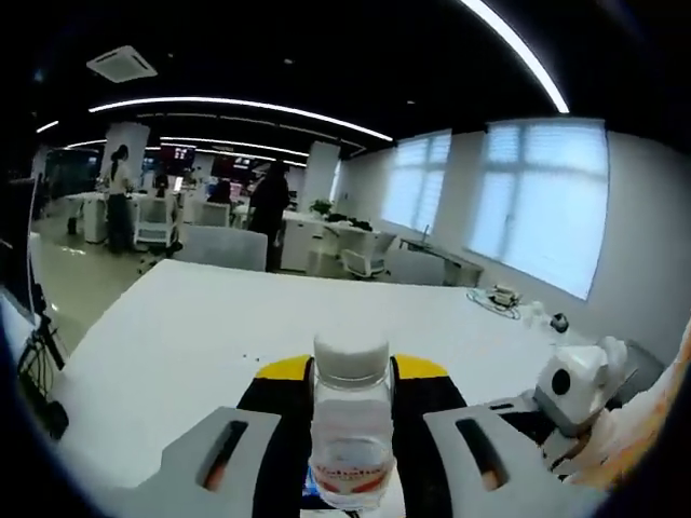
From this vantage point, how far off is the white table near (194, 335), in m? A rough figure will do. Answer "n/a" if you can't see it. Depth: 0.5 metres.
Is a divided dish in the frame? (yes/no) no
